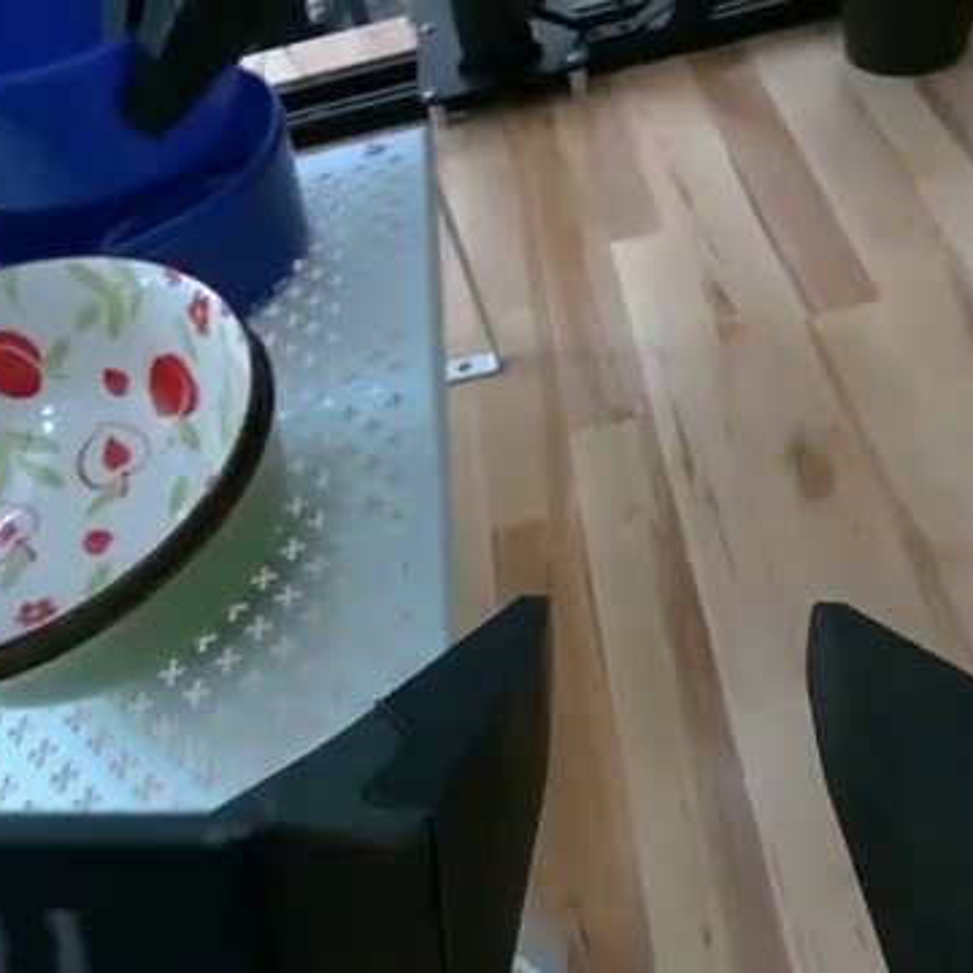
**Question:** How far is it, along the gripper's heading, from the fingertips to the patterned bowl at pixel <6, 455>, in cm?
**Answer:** roughly 13.5 cm

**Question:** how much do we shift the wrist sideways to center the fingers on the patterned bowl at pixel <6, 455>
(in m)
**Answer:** left by 0.182 m

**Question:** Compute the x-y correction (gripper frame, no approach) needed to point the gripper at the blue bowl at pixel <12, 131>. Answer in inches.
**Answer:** left by 7.3 in, up by 2.7 in

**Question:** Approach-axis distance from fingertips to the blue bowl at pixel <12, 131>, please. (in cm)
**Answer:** roughly 17.3 cm

